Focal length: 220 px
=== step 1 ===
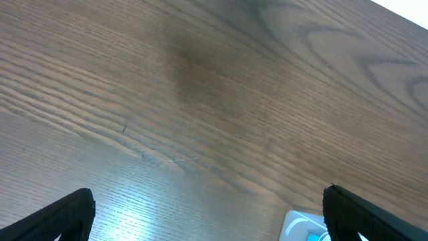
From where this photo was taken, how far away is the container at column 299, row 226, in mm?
312
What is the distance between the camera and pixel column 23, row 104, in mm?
259
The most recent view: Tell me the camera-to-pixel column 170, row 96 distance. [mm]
290
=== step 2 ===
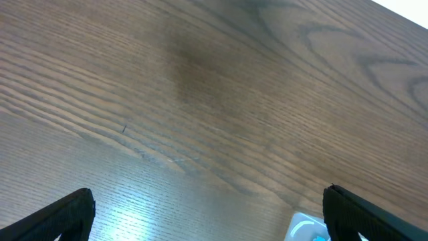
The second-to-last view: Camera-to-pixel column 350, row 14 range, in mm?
345
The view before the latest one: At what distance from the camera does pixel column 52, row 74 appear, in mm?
266
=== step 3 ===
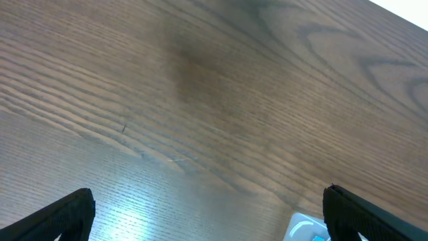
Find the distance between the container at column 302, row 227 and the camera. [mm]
313
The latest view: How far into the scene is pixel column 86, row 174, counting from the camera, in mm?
267
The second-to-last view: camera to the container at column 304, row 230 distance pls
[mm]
312
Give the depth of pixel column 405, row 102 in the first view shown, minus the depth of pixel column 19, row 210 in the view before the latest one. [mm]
103
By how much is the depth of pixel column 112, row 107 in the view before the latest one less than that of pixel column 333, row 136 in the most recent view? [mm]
54
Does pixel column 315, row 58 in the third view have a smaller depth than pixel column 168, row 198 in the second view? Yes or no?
no
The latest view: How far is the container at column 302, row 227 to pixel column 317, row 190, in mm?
58
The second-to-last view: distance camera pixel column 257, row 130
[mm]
308
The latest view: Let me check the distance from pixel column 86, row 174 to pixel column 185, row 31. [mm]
226
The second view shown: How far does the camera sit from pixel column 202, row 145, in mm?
294
